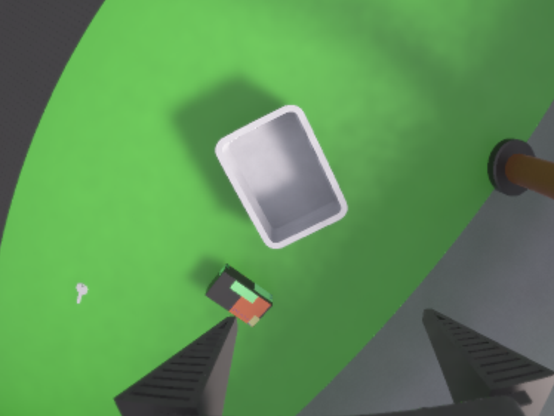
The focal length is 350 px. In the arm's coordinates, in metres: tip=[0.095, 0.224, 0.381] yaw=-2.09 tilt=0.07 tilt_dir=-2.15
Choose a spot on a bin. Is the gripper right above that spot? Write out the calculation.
Bin: at (282, 176)
Going straight down, the gripper lands at: (292, 178)
Offset right in the picture ≈ -0.014 m
Offset up in the picture ≈ 0.002 m
Picture right, in the arm's axes = (cos(yaw), sin(yaw)) = (cos(-2.09), sin(-2.09)) = (-0.496, -0.868)
Picture up, in the arm's axes = (-sin(yaw), cos(yaw)) = (0.868, -0.496)
Move = offset right · picture right + offset up · picture up = -0.014 · (-0.496, -0.868) + 0.002 · (0.868, -0.496) = (0.009, 0.011) m
Goal = tip + move = (0.095, 0.224) + (0.009, 0.011) = (0.104, 0.235) m
Distance to move = √(0.009² + 0.011²) = 0.014 m
Lined up (within 0.02 m)? 0.014 < 0.02, so yes
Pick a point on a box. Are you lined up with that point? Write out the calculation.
Box: at (239, 295)
Going straight down, the gripper lands at: (292, 178)
Offset right in the picture ≈ -0.082 m
Offset up in the picture ≈ -0.155 m
Picture right, in the arm's axes = (cos(yaw), sin(yaw)) = (cos(-2.09), sin(-2.09)) = (-0.496, -0.868)
Picture up, in the arm's axes = (-sin(yaw), cos(yaw)) = (0.868, -0.496)
Move = offset right · picture right + offset up · picture up = -0.082 · (-0.496, -0.868) + (-0.155) · (0.868, -0.496) = (-0.094, 0.148) m
Goal = tip + move = (0.095, 0.224) + (-0.094, 0.148) = (0.001, 0.372) m
Distance to move = √((-0.094)² + 0.148²) = 0.175 m
Lined up (within 0.02 m)? 0.175 ≥ 0.02, so no
